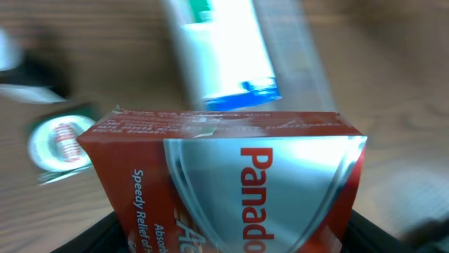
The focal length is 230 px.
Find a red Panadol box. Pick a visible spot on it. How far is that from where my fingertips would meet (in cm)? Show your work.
Where the fingertips would meet: at (223, 207), depth ≈ 9.5 cm
Red Panadol box: at (226, 182), depth ≈ 6.1 cm
Ahead = object depth - fingertip depth = 6.1 - 9.5 = -3.4 cm
Right of the fingertips ≈ 0.1 cm
Down from the fingertips ≈ -1.9 cm
Total distance = √(ahead² + right² + down²) = √((-3.4)² + 0.1² + (-1.9)²) = 3.9 cm
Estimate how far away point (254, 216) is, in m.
0.064
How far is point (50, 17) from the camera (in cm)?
26.5
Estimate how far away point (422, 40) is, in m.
0.450
